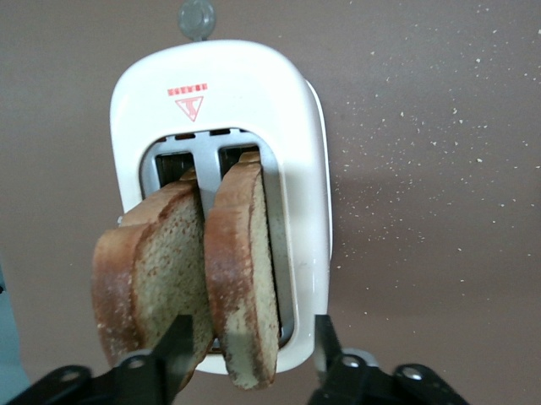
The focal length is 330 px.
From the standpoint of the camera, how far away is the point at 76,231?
409mm

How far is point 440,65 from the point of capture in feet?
0.985

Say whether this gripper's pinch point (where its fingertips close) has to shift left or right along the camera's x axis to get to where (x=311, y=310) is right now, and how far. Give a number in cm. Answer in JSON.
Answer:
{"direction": "right", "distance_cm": 3.4}

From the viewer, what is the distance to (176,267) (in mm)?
169

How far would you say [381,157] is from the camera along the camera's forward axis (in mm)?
329

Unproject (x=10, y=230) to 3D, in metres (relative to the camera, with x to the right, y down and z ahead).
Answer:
(-0.344, 0.032, 0.425)

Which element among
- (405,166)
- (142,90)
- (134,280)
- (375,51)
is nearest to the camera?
(134,280)

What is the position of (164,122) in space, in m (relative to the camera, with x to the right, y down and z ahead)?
(-0.063, -0.049, 0.190)

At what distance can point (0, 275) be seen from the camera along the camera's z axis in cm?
44.6

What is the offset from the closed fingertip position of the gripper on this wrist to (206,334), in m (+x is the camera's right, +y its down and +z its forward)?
(-0.028, 0.012, 0.025)

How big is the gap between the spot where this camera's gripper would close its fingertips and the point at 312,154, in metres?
0.100

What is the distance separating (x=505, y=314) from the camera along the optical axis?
34.8cm

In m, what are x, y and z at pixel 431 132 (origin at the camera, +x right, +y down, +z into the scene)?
(0.153, -0.071, 0.316)

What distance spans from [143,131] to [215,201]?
8.0 centimetres

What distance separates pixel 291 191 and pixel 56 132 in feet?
1.093

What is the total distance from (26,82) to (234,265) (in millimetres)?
393

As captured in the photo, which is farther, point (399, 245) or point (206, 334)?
point (399, 245)

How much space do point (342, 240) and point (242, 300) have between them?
9.59 inches

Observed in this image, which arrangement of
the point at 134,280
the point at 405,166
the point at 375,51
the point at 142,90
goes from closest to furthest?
the point at 134,280 < the point at 142,90 < the point at 375,51 < the point at 405,166

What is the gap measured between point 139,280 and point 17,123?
0.368m

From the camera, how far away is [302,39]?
313 millimetres

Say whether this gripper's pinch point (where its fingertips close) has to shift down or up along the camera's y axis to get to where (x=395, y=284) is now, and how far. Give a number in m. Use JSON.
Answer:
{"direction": "down", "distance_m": 0.024}

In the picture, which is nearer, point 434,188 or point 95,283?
point 95,283

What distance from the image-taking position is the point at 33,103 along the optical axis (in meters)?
0.374

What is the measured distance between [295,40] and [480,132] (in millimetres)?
198

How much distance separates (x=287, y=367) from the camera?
0.222 meters

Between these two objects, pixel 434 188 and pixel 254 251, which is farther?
pixel 434 188
